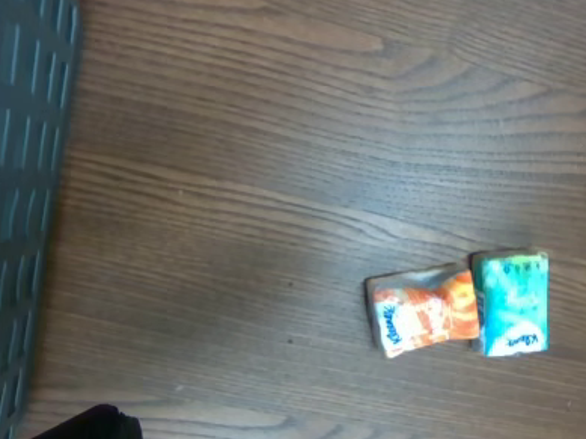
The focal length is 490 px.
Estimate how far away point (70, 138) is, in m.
0.322
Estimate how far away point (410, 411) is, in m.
0.383
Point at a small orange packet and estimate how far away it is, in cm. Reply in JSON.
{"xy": [422, 300], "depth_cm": 34.1}
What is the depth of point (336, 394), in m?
0.372
